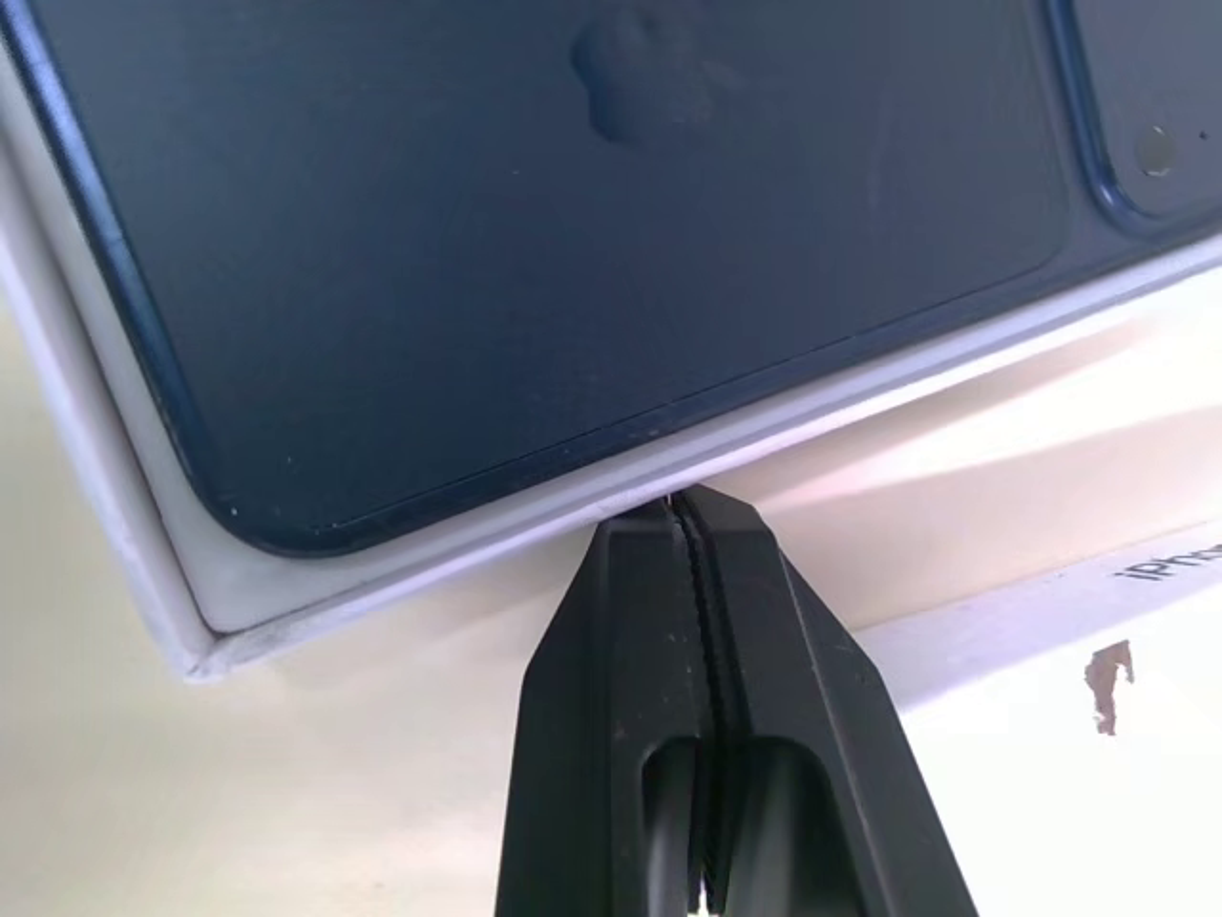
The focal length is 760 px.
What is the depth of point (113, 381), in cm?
7.7
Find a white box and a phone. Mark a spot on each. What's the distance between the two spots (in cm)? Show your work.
White box: at (222, 602), depth ~ 8.1 cm
Phone: at (434, 256), depth ~ 8.1 cm
Difference across the image ~ 4.4 cm
Depth difference = 8.1 - 8.1 = 0.0 cm
Straight-line distance = sqrt(difference across the image**2 + depth difference**2) = sqrt(4.4**2 + 0.0**2) = 4.4 cm
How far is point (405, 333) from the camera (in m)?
0.080
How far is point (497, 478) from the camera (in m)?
0.083
